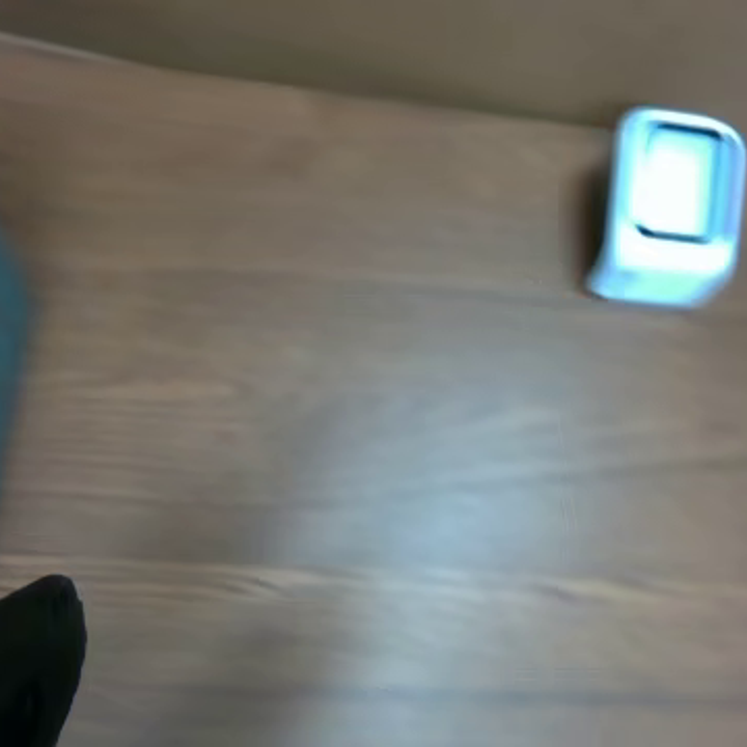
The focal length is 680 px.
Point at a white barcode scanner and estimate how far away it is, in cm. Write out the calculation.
Position in the image: (667, 258)
Opposite edges: (655, 304), (693, 115)
Apparent size = sqrt((693 - 655)^2 + (304 - 115)^2) = 193 px
Physical size: about 13.9 cm
Depth = focal length * physical size / apparent size = 680 * 13.9 / 193 = 49.0 cm
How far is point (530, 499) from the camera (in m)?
0.48
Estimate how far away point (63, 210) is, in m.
0.49
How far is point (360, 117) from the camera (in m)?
0.55
